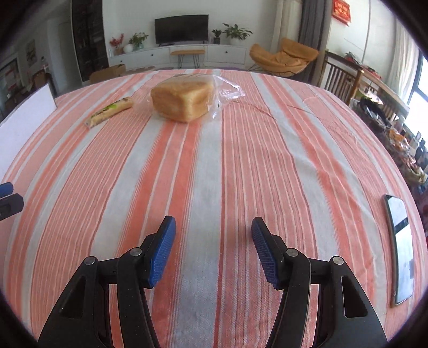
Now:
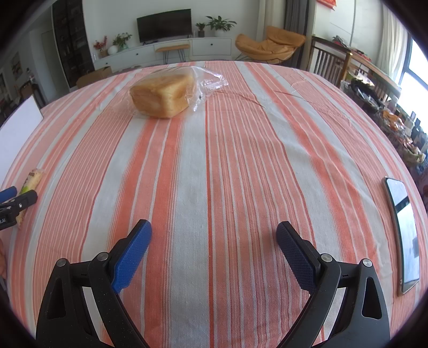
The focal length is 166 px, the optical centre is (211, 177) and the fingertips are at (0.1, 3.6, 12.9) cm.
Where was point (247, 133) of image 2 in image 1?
[260, 144]
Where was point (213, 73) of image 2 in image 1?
[231, 83]
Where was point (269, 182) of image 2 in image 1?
[278, 190]
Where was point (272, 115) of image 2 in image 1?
[283, 129]
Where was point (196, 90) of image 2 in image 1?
[215, 98]
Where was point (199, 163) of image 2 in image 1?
[215, 168]
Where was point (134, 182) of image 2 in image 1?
[152, 179]
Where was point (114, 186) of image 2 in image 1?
[131, 182]
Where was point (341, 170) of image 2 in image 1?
[344, 185]
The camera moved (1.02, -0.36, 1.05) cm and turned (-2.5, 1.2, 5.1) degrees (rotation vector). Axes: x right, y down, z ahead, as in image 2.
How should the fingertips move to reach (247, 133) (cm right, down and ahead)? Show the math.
Same point in image 1: (260, 144)
Lens distortion: small
Corrected for the turn = (260, 144) rotated by (2.5, -1.2, -5.1) degrees = (253, 133)
Shift in x = 253 - 247 = 6 px, too small to triangulate
Estimated depth: about 17.7 cm
Right of the camera: about 4.0 cm
Down from the camera: about -4.8 cm
Offset = (right, down, depth) - fingertips = (4.0, -4.8, 17.7) - (0.1, 3.6, 12.9) = (3.9, -8.4, 4.8) cm
Would closing now pinch that exact spot? no
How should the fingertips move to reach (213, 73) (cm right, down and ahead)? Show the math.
Same point in image 1: (231, 83)
Lens distortion: too large to triangulate
Estimated depth: about 19.8 cm
Right of the camera: about 0.2 cm
Down from the camera: about -14.4 cm
Offset = (right, down, depth) - fingertips = (0.2, -14.4, 19.8) - (0.1, 3.6, 12.9) = (0.1, -18.0, 6.9) cm
Would closing now pinch that exact spot? no
